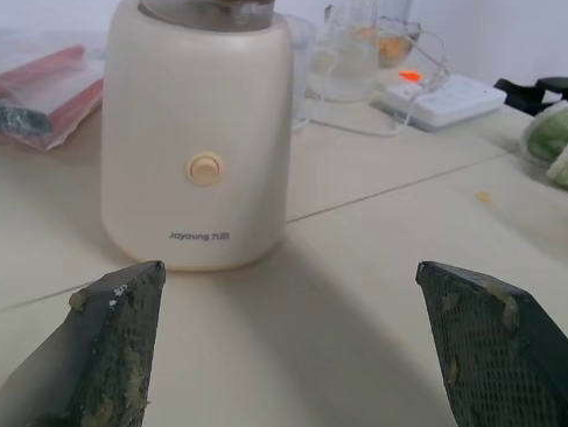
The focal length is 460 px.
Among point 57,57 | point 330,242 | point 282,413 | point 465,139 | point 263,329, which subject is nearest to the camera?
point 282,413

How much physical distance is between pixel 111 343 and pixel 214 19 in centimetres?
21.7

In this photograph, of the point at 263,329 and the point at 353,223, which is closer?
the point at 263,329

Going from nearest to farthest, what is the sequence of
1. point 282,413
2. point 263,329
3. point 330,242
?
point 282,413, point 263,329, point 330,242

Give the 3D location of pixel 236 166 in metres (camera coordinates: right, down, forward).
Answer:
(-0.029, -0.028, 0.276)

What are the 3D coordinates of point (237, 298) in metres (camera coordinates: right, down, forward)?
(-0.030, 0.055, 0.293)

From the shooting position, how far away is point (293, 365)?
0.821 ft

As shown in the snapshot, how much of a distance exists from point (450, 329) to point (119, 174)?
241mm

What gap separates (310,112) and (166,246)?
328mm

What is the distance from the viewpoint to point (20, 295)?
26.8 cm

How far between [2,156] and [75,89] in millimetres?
95

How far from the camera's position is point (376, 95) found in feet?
2.095

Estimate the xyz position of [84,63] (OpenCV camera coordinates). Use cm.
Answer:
(-22.3, -16.8, 50.5)

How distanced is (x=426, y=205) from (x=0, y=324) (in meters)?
0.356

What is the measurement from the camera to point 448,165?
518 mm

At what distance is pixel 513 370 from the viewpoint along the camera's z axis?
0.069 meters

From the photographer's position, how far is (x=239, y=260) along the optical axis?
0.311 meters

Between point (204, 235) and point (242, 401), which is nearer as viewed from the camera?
point (242, 401)

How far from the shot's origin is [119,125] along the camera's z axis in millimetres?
272

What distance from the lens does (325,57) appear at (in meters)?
0.605

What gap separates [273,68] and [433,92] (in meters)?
0.429

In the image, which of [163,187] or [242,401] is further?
[163,187]

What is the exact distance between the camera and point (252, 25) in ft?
0.836
